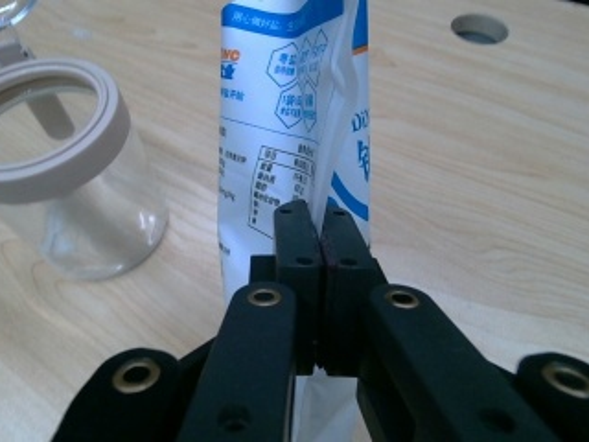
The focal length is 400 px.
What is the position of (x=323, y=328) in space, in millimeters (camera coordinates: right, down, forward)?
(6, 23, 85)

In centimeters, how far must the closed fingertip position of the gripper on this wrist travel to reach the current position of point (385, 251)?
13.5

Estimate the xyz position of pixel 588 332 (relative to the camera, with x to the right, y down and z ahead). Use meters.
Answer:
(0.151, 0.057, 0.212)

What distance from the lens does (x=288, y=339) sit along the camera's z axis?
63 mm

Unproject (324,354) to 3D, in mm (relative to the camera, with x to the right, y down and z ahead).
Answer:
(6, 28, 85)

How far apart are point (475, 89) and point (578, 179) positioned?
10.1 centimetres

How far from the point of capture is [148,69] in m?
0.33

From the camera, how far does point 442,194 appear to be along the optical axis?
261 millimetres

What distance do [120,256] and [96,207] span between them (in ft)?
0.14

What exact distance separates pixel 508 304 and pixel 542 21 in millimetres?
293

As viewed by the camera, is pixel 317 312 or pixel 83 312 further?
pixel 83 312

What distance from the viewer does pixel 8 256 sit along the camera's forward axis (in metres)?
0.23

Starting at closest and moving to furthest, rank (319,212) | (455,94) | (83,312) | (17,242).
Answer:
(319,212) < (83,312) < (17,242) < (455,94)

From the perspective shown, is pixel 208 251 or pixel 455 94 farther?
pixel 455 94

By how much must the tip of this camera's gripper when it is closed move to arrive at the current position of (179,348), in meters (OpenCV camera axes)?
(-0.063, 0.060, 0.091)

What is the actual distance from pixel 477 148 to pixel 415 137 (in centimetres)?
4.3

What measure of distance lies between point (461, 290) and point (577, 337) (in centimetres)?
5.9

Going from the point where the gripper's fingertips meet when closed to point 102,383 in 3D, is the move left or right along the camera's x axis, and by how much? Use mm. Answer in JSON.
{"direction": "left", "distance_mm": 30}

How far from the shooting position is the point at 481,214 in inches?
9.93

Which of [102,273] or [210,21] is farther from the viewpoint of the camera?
[210,21]

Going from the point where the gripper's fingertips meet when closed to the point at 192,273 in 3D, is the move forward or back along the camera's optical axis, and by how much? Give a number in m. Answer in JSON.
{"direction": "forward", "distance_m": 0.115}

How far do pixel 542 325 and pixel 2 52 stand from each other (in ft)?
1.00

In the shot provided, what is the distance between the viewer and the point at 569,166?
27.4 cm

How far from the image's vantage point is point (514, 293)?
0.22 meters

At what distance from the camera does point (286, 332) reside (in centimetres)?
6.4

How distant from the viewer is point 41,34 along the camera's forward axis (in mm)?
366

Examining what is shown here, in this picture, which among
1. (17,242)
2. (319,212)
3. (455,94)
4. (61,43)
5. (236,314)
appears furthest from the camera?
(61,43)
